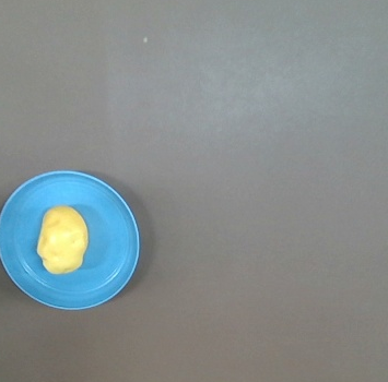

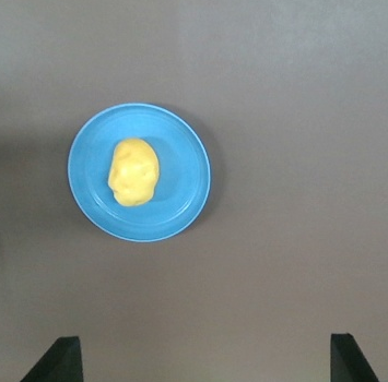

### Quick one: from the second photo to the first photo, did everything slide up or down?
down

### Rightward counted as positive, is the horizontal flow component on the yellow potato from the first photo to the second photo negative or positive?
positive

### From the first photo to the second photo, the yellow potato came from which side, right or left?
left

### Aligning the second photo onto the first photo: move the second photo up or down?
down

